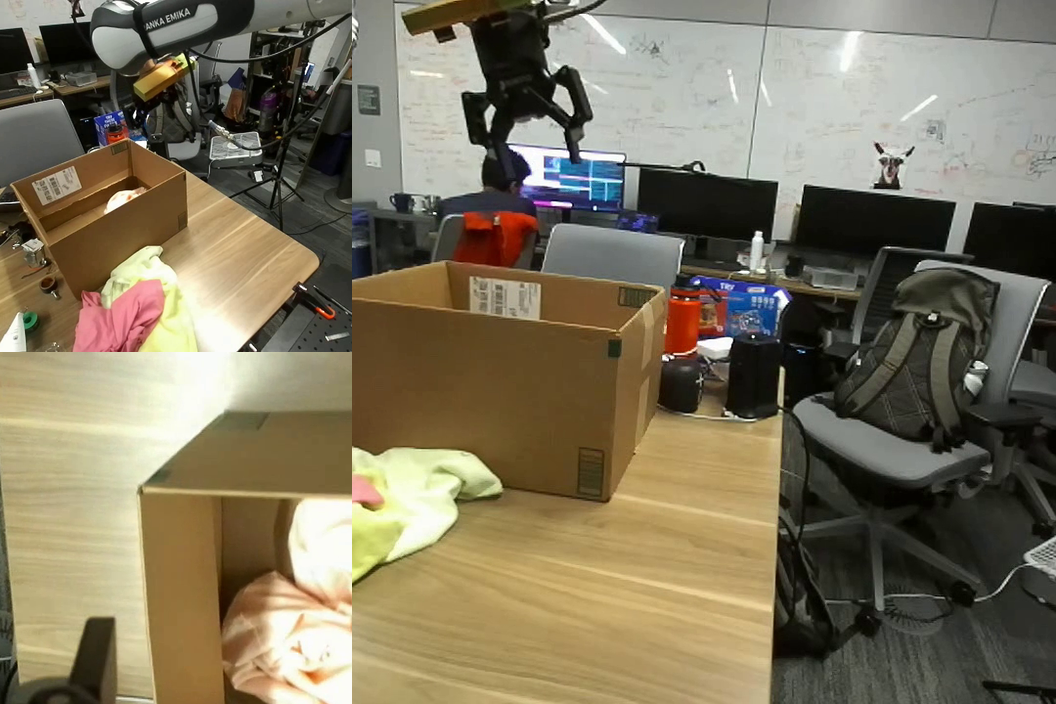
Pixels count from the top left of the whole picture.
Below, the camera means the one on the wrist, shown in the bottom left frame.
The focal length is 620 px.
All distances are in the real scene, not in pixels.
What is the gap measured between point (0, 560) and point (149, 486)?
1374mm

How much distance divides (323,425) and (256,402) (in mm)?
96

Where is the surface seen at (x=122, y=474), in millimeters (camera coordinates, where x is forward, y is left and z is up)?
(659, 57, 57)

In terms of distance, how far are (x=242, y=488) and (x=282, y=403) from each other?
27.0 cm

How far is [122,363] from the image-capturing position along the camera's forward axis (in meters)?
0.620

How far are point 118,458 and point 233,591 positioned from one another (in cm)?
18.7

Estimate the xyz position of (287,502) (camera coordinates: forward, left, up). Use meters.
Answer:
(0.610, -0.110, 0.024)

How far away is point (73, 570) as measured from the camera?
0.715m

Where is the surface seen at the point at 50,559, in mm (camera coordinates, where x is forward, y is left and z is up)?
(717, 147, -37)

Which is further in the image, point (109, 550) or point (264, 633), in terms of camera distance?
point (109, 550)

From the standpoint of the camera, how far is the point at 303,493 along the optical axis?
34.0 cm

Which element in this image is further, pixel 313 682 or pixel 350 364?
pixel 313 682

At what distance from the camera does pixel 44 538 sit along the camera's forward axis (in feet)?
2.332

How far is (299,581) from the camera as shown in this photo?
0.608 meters

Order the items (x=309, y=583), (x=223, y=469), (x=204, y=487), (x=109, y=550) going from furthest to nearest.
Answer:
(x=109, y=550), (x=309, y=583), (x=223, y=469), (x=204, y=487)

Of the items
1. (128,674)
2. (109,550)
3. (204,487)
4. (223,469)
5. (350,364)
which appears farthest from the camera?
(128,674)

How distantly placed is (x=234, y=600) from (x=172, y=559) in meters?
0.205

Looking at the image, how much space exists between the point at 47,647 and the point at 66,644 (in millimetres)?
26

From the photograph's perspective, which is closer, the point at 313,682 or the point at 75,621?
the point at 313,682

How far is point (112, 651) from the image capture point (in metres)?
0.139

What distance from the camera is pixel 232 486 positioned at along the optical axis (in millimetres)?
358

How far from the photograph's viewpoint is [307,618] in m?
0.579

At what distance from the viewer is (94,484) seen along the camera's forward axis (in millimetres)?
672
